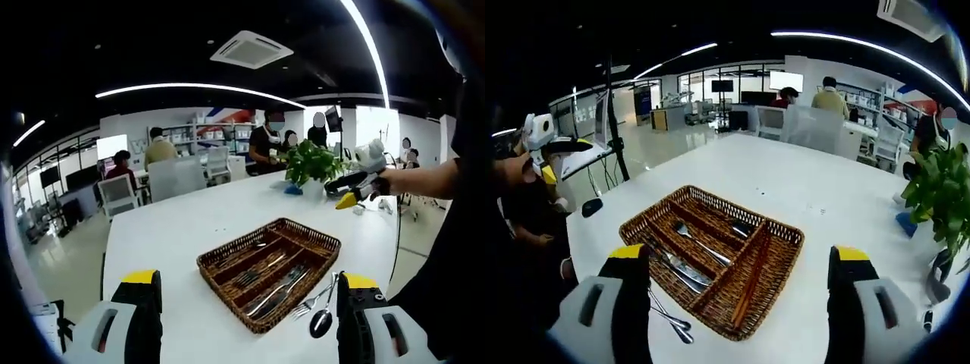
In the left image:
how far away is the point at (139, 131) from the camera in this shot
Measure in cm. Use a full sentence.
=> In camera coordinates, the point at (139, 131) has a depth of 345.2 cm.
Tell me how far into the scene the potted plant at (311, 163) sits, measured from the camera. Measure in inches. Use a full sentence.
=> The distance from the camera to the potted plant at (311, 163) is 30.6 in.
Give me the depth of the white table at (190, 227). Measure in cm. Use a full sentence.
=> Relative to the camera, the white table at (190, 227) sits at a depth of 63.0 cm.
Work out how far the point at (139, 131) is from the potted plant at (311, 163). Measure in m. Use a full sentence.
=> The point at (139, 131) and the potted plant at (311, 163) sit about 4.690 m from each other.
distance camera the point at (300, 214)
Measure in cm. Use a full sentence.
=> The depth of the point at (300, 214) is 71.3 cm.
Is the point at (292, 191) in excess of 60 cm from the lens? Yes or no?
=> Yes.
